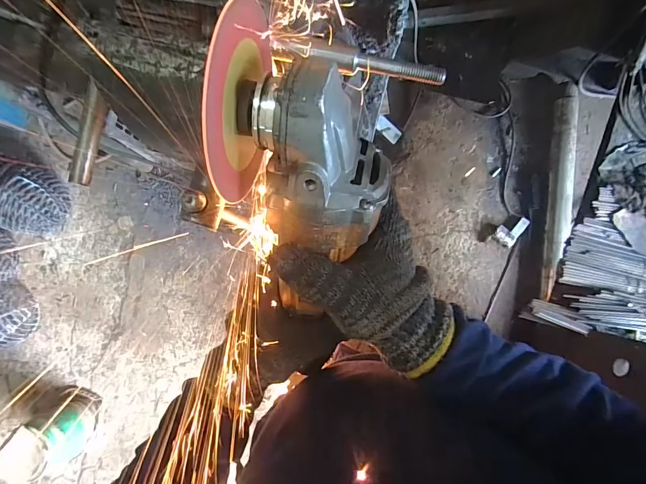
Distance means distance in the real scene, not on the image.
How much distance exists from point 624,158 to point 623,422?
2.834 ft

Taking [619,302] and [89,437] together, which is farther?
[89,437]

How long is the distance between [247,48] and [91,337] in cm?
152.7

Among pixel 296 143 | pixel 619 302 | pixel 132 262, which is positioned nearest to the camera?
pixel 296 143

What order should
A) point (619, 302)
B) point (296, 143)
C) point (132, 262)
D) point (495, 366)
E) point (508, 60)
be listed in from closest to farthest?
point (296, 143)
point (495, 366)
point (619, 302)
point (508, 60)
point (132, 262)

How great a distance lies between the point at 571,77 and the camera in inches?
44.22

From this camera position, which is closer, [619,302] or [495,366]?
[495,366]

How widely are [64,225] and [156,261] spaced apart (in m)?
0.394

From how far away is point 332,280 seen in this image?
225 millimetres

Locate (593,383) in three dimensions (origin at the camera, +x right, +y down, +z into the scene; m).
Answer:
(0.201, 0.105, 0.264)

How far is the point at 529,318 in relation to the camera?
2.771 feet

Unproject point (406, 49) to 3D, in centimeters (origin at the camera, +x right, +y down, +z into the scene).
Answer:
(28.5, -65.8, 121.6)

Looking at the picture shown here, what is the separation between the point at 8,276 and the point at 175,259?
0.621 meters

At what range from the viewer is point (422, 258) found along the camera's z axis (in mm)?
1273

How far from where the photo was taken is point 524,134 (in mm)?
1238

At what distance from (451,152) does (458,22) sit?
0.426m

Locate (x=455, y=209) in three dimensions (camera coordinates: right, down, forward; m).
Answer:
(0.471, -0.117, 1.264)

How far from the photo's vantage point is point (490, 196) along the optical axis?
49.46 inches

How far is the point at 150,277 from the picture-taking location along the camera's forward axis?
1.355m

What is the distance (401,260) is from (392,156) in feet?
3.566

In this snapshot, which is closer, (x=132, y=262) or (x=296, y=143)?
(x=296, y=143)

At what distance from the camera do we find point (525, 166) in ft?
4.059

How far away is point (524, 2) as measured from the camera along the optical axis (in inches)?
44.03
